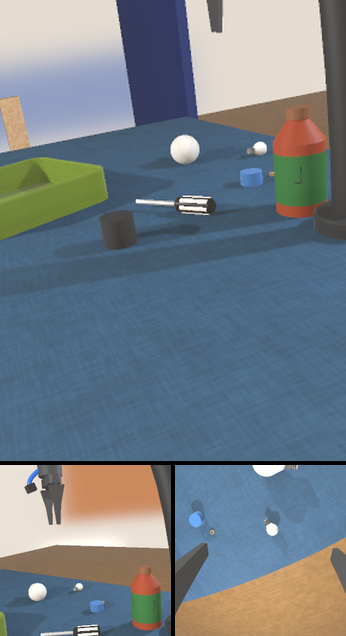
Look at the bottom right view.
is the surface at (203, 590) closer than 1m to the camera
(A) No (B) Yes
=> (B)
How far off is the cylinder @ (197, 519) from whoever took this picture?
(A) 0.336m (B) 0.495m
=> (A)
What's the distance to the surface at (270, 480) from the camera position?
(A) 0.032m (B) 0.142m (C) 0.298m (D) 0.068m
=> (C)
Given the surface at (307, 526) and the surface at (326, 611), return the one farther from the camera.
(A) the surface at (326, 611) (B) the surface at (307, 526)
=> (A)
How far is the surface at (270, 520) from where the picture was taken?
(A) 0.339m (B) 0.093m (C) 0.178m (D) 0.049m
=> (A)
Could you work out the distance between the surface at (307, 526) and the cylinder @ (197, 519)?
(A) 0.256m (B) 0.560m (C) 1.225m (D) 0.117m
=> (A)
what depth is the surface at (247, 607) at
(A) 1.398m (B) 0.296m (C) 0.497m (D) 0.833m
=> (A)
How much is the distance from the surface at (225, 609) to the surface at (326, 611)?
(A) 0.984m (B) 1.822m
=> (A)
